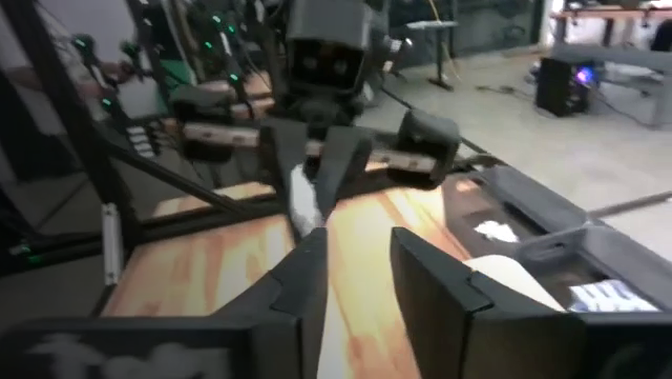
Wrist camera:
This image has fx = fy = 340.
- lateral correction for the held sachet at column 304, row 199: Left 1 in
